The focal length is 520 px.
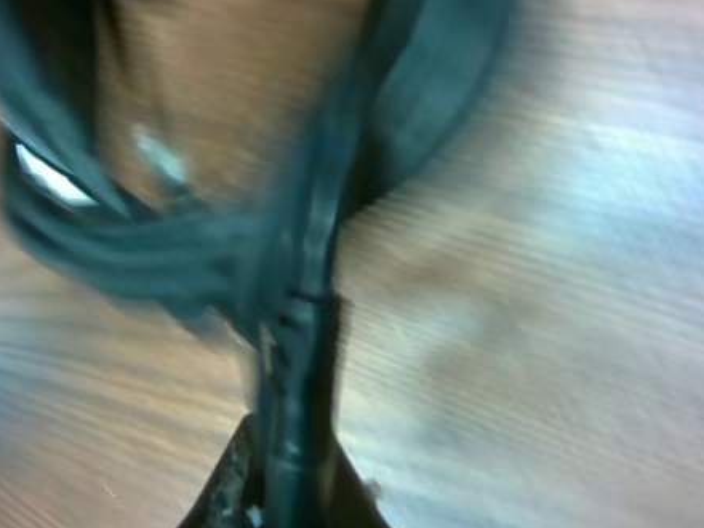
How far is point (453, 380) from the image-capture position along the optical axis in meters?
0.191

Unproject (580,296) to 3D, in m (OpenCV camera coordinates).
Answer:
(0.075, 0.011, 0.180)

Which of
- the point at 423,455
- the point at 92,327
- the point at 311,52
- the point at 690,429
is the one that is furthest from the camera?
the point at 92,327

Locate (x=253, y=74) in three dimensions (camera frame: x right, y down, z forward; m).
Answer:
(-0.043, -0.083, 0.223)

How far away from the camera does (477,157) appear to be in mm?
193

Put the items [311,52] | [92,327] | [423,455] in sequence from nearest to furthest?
[423,455] → [311,52] → [92,327]

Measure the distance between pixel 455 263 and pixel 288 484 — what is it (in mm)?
136

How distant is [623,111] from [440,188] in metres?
0.063

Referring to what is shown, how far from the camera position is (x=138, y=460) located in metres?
0.233

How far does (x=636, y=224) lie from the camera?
0.176 m

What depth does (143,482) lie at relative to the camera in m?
0.231

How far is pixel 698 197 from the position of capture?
0.172 meters

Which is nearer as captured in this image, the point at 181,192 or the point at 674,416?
the point at 674,416

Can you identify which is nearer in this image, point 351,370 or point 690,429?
point 690,429

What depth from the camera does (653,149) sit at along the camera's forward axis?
17.6 centimetres

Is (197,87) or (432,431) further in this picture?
(197,87)

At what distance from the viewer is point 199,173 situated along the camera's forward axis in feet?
0.754

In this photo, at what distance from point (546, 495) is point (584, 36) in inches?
6.13

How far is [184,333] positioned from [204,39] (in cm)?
13.6

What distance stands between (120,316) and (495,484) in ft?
0.578

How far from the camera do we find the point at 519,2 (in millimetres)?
191

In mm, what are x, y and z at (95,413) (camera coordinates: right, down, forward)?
(-125, 73, 242)
